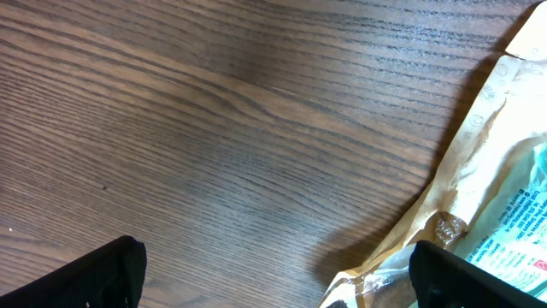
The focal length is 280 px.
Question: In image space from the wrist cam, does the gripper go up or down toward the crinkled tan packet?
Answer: up

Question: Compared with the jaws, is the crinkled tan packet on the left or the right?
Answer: right

